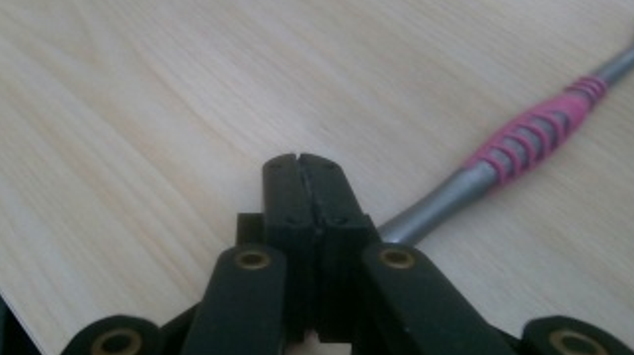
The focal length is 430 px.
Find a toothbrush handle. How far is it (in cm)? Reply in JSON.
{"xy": [534, 142], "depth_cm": 11.7}
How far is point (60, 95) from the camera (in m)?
0.136
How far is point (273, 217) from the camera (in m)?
0.078
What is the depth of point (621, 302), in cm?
10.3
